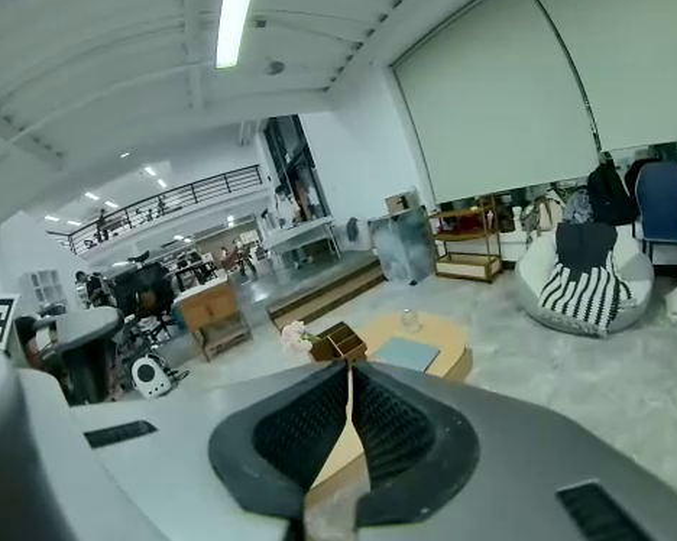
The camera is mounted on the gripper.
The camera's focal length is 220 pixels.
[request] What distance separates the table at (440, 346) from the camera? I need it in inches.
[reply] Around 28.8 inches
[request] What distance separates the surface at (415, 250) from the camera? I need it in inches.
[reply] Around 91.8 inches
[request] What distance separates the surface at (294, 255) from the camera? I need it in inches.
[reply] Around 168.6 inches
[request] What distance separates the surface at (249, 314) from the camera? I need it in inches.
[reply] Around 110.4 inches
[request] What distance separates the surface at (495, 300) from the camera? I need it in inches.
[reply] Around 59.8 inches
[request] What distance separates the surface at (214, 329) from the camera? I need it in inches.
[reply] Around 99.9 inches
